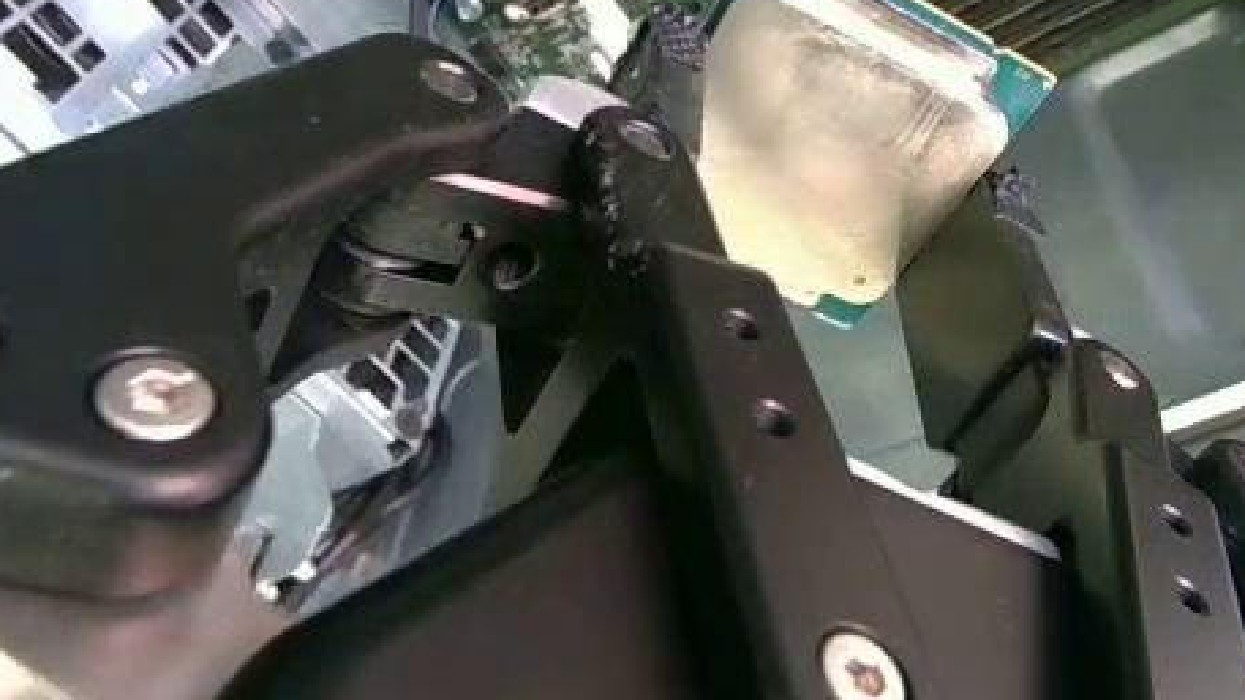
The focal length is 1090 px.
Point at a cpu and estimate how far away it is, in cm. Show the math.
Pixel: (845, 126)
Edges: (700, 58), (954, 206)
Size in pixels = √((954 - 700)² + (206 - 58)²) = 294 px
True size ≈ 4.1 cm
Depth = focal length · true size / size in pixels = 1090 · 4.1 / 294 = 15.2 cm
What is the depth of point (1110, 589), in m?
0.084
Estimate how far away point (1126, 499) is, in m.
0.093
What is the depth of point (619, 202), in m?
0.101
